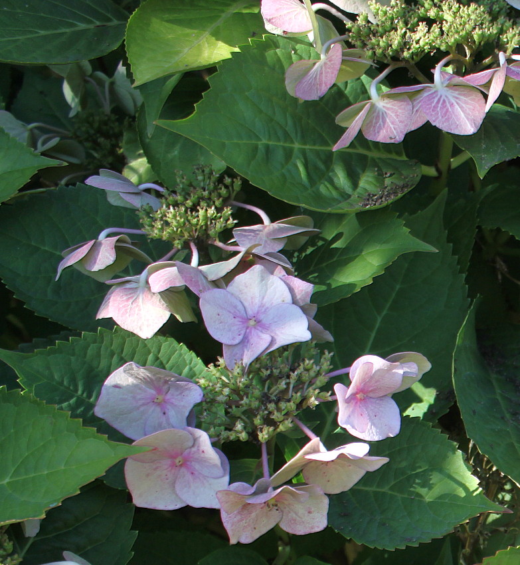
<question>What's the distance to the green flower bud cluster at (262, 394) from the camera position?</question>
<answer>0.322 m</answer>
<question>What's the distance to the pink sterile floret at (329, 466) from the camera position?</question>
<answer>0.308 m</answer>
<question>What's the distance to the dark green leaf at (294, 135) from the camera position?</question>
<answer>0.379 m</answer>
